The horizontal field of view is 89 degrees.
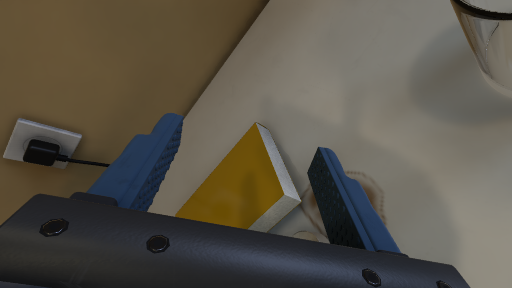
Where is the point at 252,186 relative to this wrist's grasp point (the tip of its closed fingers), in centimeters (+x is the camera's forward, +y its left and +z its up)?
(9.6, -0.1, -4.0)

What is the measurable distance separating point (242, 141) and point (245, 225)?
0.10 m

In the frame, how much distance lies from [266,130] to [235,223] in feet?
0.36

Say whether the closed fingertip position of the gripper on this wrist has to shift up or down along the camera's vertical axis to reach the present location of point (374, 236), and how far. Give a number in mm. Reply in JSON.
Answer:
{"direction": "down", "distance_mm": 33}

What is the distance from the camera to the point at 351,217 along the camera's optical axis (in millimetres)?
103

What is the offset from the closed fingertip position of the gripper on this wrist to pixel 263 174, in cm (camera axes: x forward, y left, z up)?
(9.1, -1.1, -2.7)

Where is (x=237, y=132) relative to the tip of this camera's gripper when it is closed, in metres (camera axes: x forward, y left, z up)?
(0.197, 0.021, 0.017)

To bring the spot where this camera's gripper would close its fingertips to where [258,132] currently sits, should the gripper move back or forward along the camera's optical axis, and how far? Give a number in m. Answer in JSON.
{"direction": "forward", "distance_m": 0.128}

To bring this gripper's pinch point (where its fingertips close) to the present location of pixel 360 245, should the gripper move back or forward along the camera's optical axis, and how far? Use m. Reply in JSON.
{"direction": "back", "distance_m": 0.060}

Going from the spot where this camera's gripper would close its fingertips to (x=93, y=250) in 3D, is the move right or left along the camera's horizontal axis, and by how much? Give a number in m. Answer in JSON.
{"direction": "left", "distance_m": 0.028}

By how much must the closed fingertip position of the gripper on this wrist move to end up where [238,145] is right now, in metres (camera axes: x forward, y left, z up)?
(0.150, 0.016, -0.001)

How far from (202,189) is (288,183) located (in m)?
0.14

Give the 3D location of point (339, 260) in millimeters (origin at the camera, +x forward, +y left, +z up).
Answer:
(65, -21, -29)

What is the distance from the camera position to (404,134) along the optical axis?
0.654 feet

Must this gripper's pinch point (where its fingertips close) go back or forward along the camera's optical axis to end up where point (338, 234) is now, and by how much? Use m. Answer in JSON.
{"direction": "back", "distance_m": 0.044}

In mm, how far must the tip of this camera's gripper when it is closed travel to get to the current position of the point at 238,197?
120

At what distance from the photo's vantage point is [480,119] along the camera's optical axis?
0.555 ft

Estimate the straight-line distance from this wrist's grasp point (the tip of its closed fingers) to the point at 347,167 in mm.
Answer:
112

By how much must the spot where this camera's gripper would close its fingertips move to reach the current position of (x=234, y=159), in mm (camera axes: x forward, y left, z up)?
(144, 21, -17)

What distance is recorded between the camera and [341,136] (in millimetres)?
237
